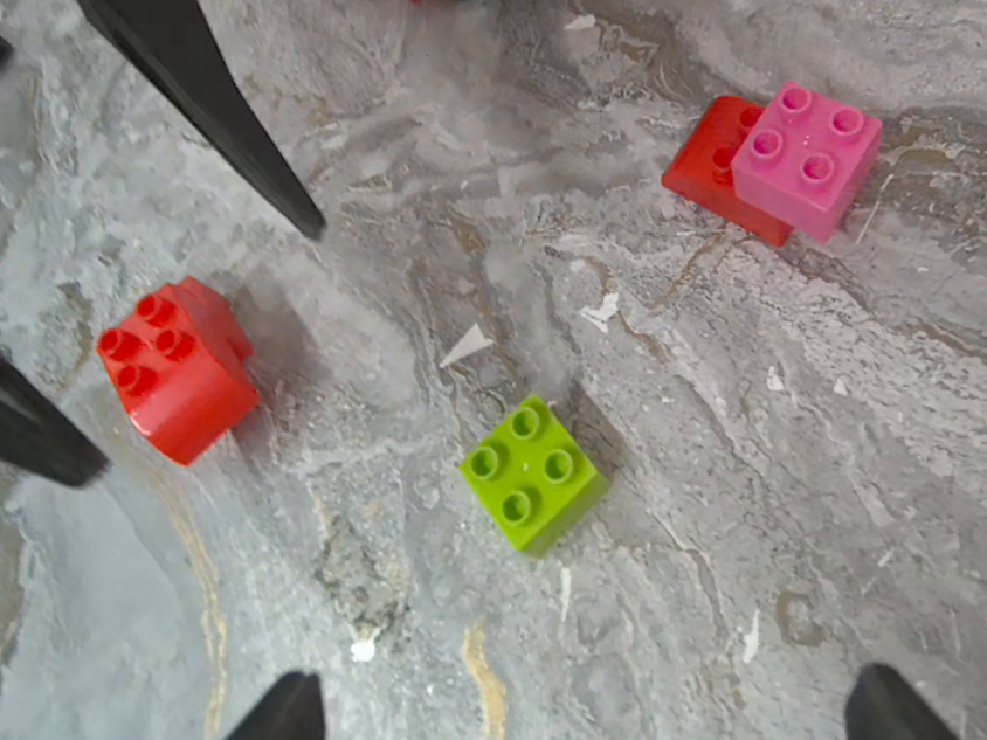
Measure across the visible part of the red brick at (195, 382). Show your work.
Actual size ≈ 4.9 cm
Opposite edges: (135, 310), (234, 427)
Size in pixels = √((234 - 135)² + (427 - 310)²) = 153 px
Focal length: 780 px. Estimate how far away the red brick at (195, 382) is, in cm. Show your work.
Distance = focal length × actual size / size in pixels = 780 × 4.9 / 153 = 25.0 cm
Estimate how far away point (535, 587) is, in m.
0.239
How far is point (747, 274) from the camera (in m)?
0.261
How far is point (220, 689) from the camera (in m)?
0.251
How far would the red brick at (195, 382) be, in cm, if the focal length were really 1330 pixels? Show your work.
Distance = focal length × actual size / size in pixels = 1330 × 4.9 / 153 = 42.6 cm
